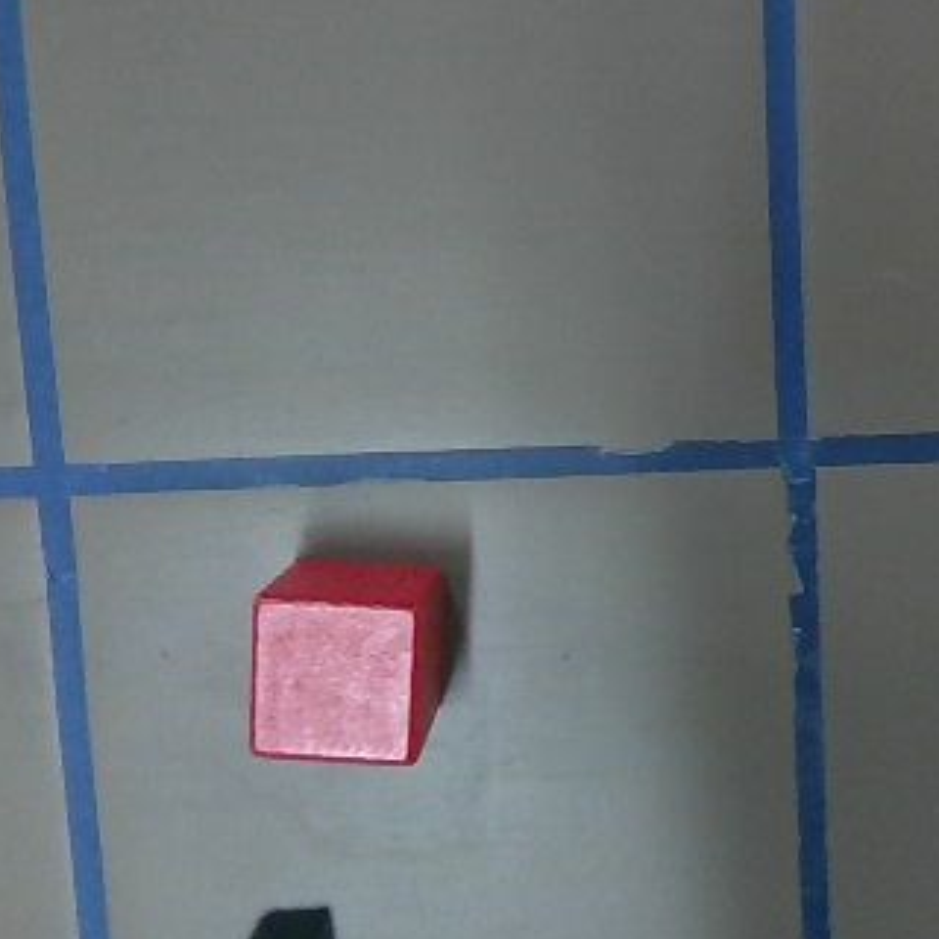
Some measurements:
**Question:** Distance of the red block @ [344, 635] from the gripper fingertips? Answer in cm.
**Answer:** 25.2

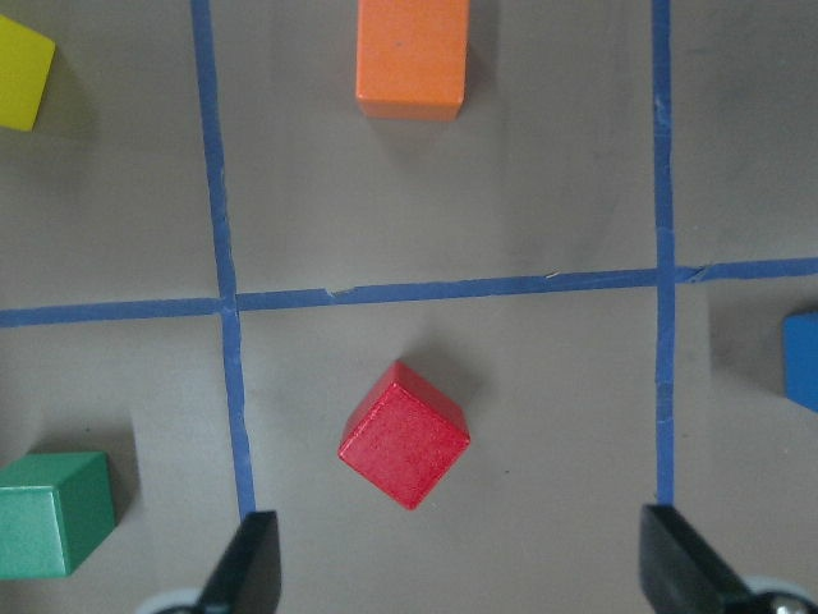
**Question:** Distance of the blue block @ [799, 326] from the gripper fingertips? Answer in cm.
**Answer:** 25.9

